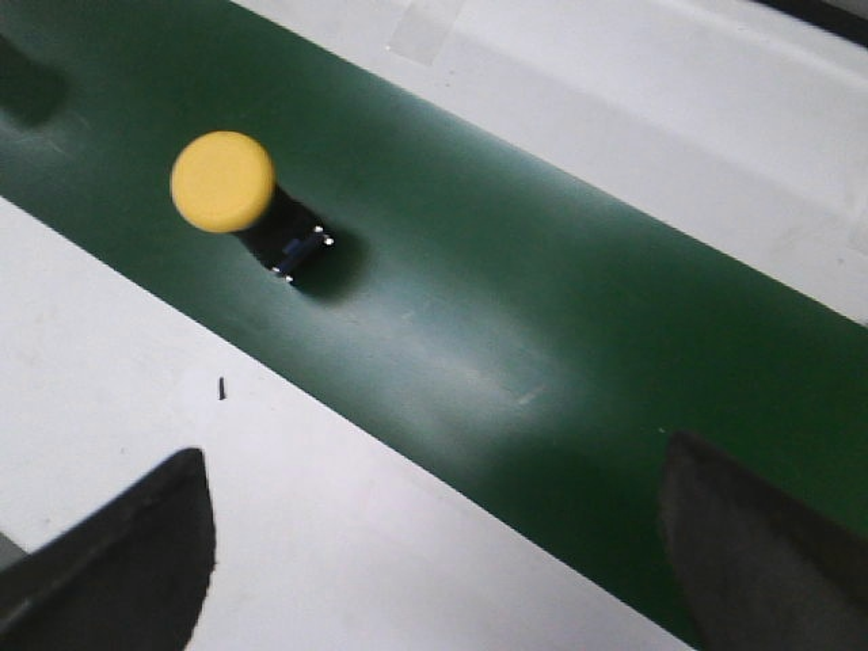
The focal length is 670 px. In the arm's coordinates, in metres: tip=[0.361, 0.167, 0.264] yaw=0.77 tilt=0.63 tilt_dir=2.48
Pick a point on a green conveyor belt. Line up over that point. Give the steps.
Green conveyor belt: pixel (517, 328)
Spot straight below the gripper: (487, 491)
Offset right in the picture ≈ 0.016 m
Offset up in the picture ≈ 0.068 m
Picture right, in the arm's axes = (cos(yaw), sin(yaw)) = (cos(0.77), sin(0.77)) = (0.718, 0.696)
Picture up, in the arm's axes = (-sin(yaw), cos(yaw)) = (-0.696, 0.718)
Move = offset right × picture right + offset up × picture up = 0.016 × (0.718, 0.696) + 0.068 × (-0.696, 0.718) = (-0.036, 0.060) m
Target = tip + move = (0.361, 0.167) + (-0.036, 0.060) = (0.325, 0.227) m
Length of the move = √((-0.036)² + 0.060²) = 0.070 m
Already lined up (within 0.02 m)? 0.070 ≥ 0.02, so no
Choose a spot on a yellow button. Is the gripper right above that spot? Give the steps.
Yellow button: pixel (224, 170)
Spot straight below the gripper: (487, 491)
Offset right in the picture ≈ -0.074 m
Offset up in the picture ≈ 0.099 m
Picture right, in the arm's axes = (cos(yaw), sin(yaw)) = (cos(0.77), sin(0.77)) = (0.718, 0.696)
Picture up, in the arm's axes = (-sin(yaw), cos(yaw)) = (-0.696, 0.718)
Move = offset right × picture right + offset up × picture up = -0.074 × (0.718, 0.696) + 0.099 × (-0.696, 0.718) = (-0.122, 0.020) m
Target = tip + move = (0.361, 0.167) + (-0.122, 0.020) = (0.239, 0.187) m
Length of the move = √((-0.122)² + 0.020²) = 0.124 m
Lined up (within 0.02 m)? 0.124 ≥ 0.02, so no
